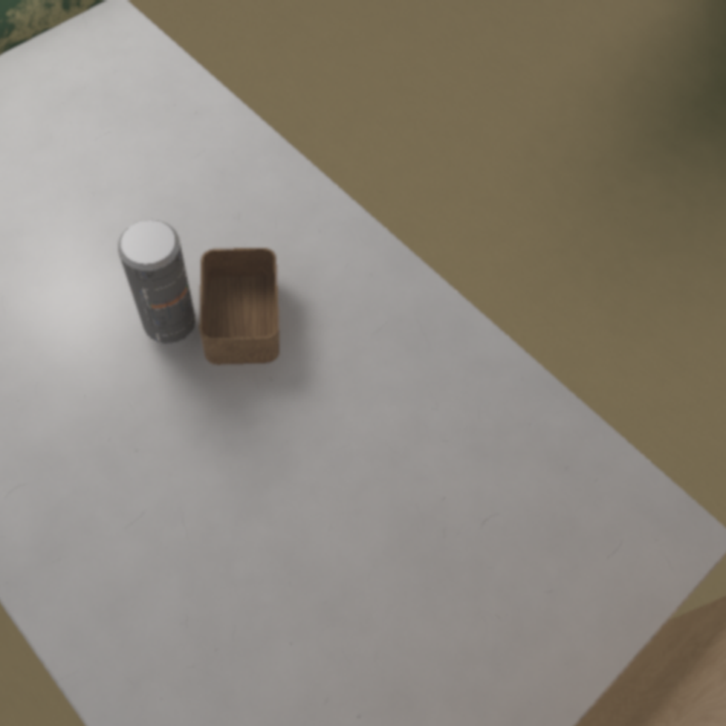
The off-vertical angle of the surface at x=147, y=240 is 90°.
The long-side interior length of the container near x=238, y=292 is 99mm.
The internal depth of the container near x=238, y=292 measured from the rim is 46mm.
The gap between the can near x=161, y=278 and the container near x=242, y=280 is 8mm.
